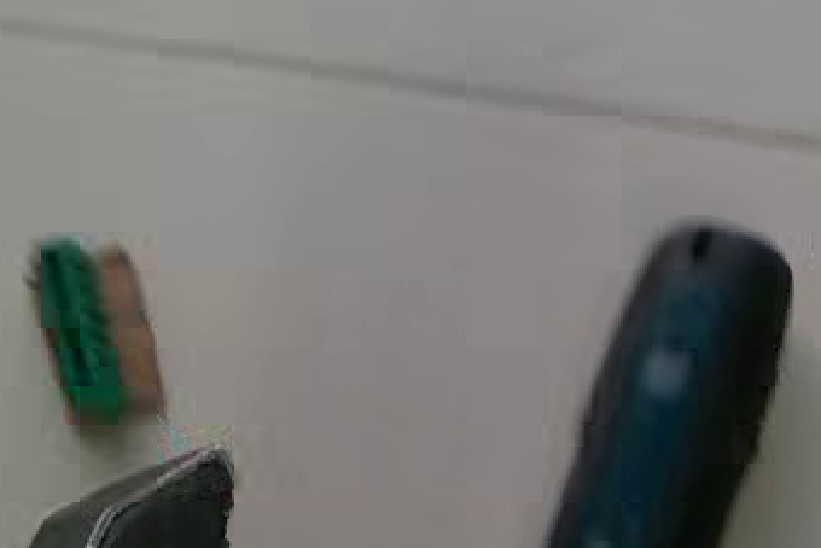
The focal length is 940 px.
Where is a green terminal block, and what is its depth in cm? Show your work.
Pixel: (76, 324)
Endpoints: (57, 240), (99, 421)
Size in pixels = √((99 − 57)² + (421 − 240)²) = 186 px
True size ≈ 4.2 cm
Distance = focal length × true size / size in pixels = 940 × 4.2 / 186 = 21.2 cm
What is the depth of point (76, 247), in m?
0.21
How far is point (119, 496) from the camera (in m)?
0.09
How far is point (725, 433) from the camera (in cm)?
18.0
